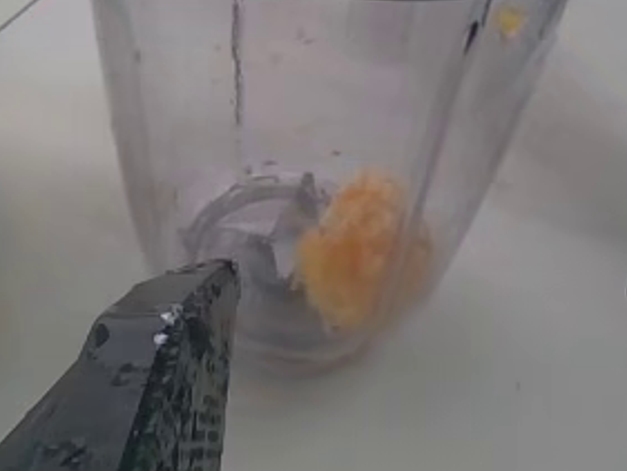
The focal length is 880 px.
the camera and pixel (230,132) less than 10 centimeters apart? Yes or no?
Answer: no
How much farther than pixel (331,311) is pixel (41,16) from the camera? [centimeters] Number only.
Answer: 15.1
If I'm looking through this camera, how far away is pixel (291,47)? [centimeters] Number only.
Answer: 18.8
depth from camera for pixel (68,443)
[centimeters] Number only.
Answer: 6.5
Determine whether pixel (222,103) is located at a distance greater than 9 centimeters from the camera. Yes or no?
Answer: yes
Let me know the depth of pixel (105,362). [centimeters] Number only.
Answer: 7.3
